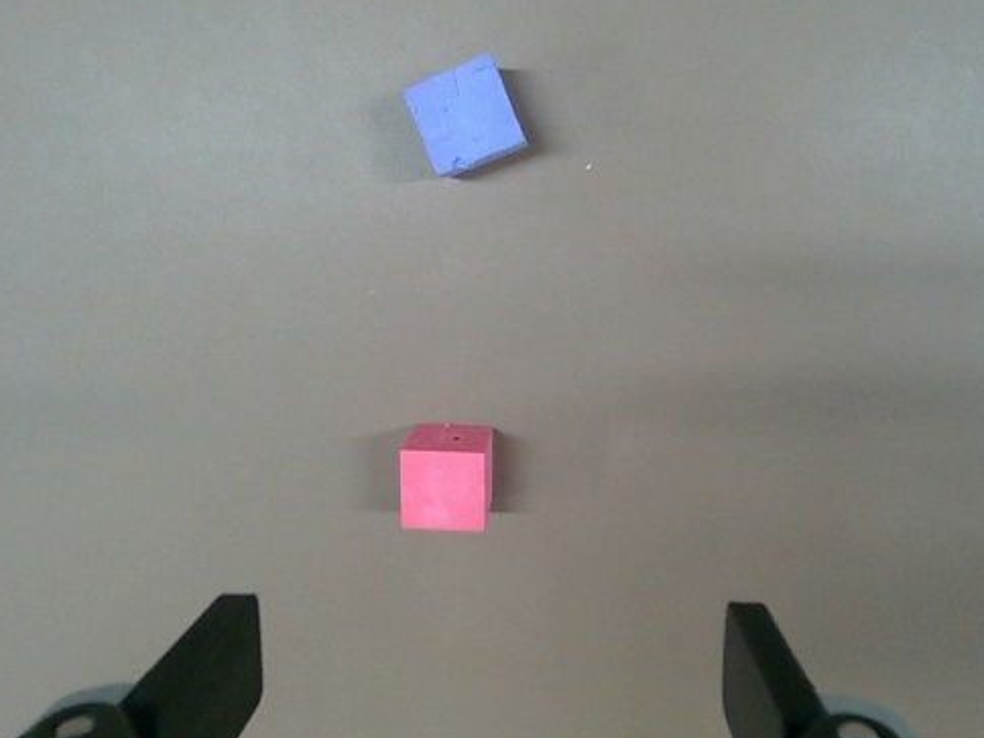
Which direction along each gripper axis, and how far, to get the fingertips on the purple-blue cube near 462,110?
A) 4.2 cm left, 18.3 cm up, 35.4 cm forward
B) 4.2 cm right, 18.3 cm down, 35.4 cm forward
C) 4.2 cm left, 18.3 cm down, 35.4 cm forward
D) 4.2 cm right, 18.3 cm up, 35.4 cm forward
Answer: A
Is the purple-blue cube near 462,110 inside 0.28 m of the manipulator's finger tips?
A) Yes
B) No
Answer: B
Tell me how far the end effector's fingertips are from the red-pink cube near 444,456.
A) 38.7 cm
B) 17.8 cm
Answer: A
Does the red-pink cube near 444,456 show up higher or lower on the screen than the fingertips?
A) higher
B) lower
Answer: A
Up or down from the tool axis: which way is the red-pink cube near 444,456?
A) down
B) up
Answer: A
